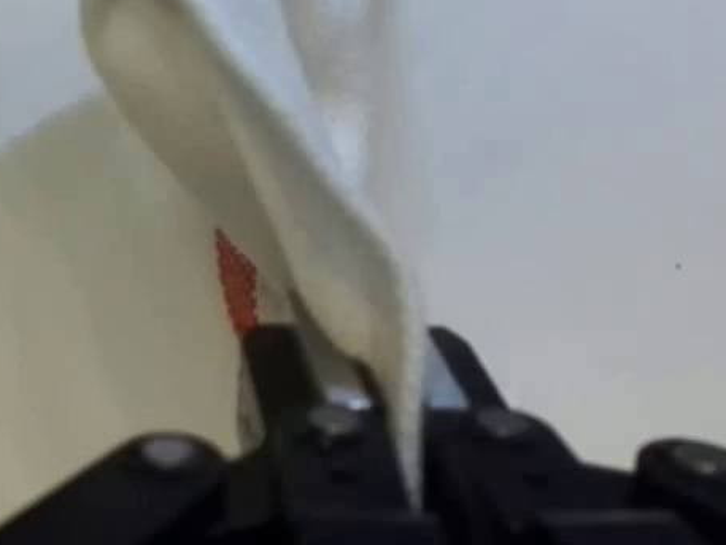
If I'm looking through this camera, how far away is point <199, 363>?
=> Estimated at 41 cm.
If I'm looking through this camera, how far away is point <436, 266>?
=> Estimated at 43 cm.
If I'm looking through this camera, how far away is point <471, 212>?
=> Estimated at 44 cm.
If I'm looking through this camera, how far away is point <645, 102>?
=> Estimated at 45 cm.
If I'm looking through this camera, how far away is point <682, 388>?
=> Estimated at 45 cm.
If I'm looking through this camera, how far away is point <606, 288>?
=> Estimated at 45 cm.
